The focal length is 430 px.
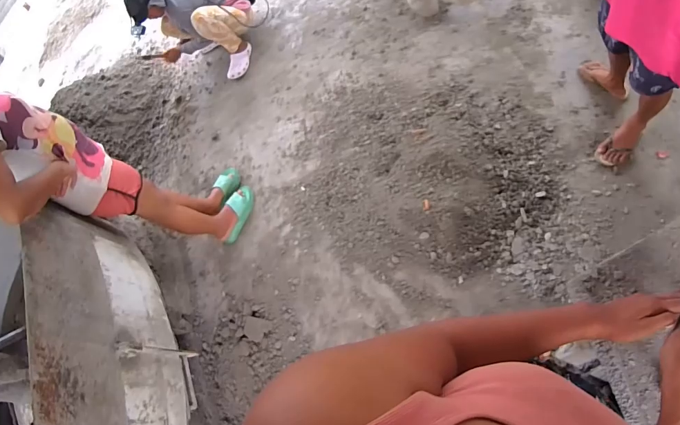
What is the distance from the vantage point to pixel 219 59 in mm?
2231

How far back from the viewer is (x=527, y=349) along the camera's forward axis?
1.462 feet

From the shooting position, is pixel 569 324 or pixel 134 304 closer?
pixel 569 324

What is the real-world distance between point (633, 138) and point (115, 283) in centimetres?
172.6

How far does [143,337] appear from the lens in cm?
101.7

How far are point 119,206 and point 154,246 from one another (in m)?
0.581

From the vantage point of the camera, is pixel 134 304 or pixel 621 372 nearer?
pixel 621 372

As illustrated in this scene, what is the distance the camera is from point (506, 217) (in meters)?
1.372

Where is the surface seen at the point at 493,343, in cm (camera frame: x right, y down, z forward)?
(16.6, 15.2, 44.0)

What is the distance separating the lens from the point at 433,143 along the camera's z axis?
150.3 cm

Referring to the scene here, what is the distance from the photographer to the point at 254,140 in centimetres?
192.9

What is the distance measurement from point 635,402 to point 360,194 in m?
1.227

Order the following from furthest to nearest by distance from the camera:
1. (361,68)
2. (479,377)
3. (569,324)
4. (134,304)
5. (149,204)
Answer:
(361,68) > (149,204) > (134,304) > (569,324) > (479,377)

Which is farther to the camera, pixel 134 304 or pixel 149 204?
pixel 149 204

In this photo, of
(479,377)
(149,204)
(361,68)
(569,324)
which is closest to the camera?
(479,377)

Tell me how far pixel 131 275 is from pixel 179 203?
451 mm

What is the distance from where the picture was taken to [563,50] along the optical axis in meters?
1.493

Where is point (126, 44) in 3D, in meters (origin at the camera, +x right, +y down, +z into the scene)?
(-1.762, -1.248, 2.887)

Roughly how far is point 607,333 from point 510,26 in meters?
1.557

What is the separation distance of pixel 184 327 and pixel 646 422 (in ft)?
5.288

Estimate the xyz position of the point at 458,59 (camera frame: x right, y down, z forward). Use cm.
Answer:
(48.8, -64.0, 165.1)

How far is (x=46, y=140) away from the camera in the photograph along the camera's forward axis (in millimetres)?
926

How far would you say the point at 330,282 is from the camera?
5.075ft
